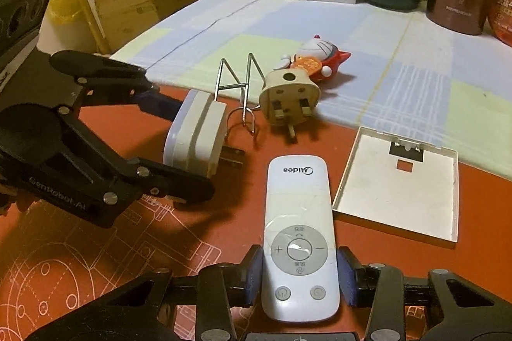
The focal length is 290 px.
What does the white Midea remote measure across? about 37 millimeters
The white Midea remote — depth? about 138 millimeters
